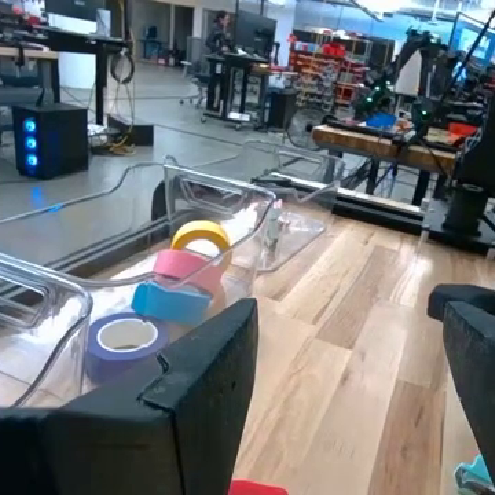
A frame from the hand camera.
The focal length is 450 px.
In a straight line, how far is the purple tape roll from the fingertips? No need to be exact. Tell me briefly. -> Measured at the fingertips, my distance to the purple tape roll is 0.27 metres.
